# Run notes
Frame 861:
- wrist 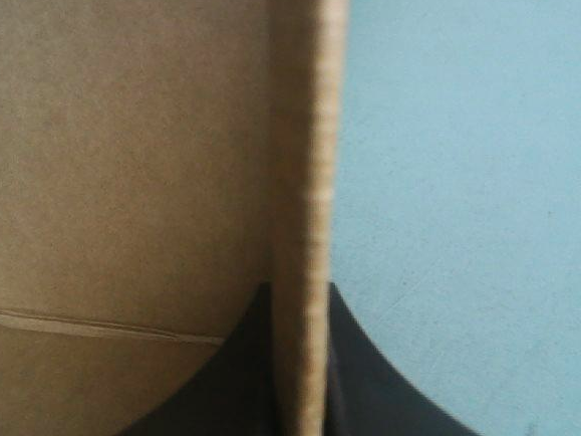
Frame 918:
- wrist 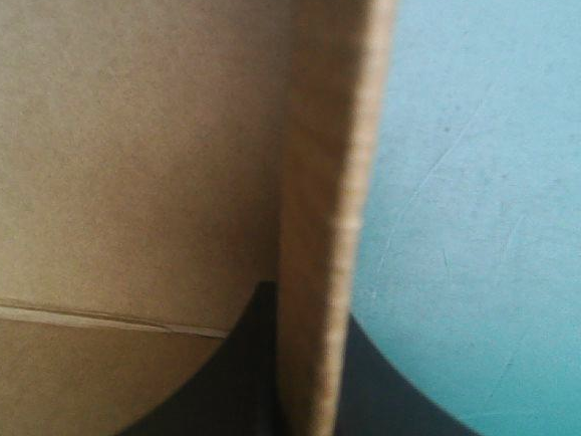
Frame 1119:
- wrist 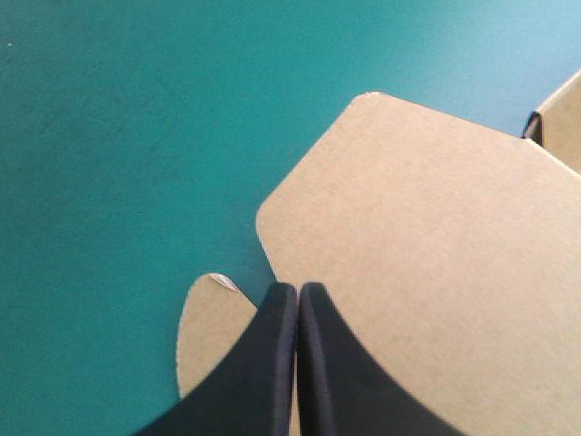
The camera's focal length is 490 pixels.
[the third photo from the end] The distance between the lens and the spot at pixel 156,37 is 154 millimeters.
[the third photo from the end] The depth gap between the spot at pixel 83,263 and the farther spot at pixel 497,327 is 163 millimeters.
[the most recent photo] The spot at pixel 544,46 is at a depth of 401 millimeters.
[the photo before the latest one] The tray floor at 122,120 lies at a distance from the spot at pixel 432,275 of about 139 millimeters.
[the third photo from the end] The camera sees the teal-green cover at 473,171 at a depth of 357 millimeters.
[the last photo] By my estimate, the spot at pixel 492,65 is 404 millimeters from the camera.
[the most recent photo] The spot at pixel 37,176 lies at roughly 443 millimeters from the camera.
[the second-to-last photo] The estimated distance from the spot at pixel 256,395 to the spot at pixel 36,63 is 134 millimeters.
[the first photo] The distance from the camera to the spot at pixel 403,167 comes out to 354 millimeters.
